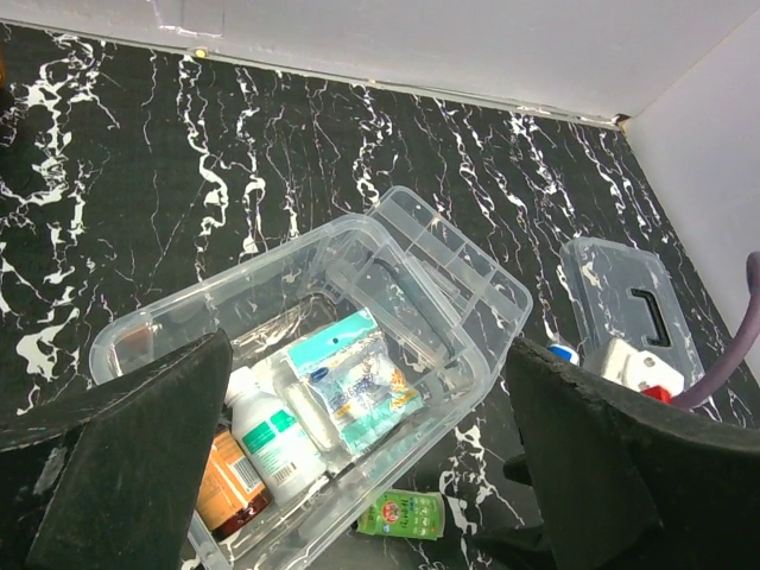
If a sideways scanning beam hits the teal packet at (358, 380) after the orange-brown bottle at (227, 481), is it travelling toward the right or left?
right

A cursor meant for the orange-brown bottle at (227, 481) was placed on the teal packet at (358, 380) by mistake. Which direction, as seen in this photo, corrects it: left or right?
left

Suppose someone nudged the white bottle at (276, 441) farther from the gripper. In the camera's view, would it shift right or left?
left

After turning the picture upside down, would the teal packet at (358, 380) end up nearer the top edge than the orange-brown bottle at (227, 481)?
no

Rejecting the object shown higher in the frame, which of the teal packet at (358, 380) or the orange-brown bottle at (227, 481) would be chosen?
the orange-brown bottle

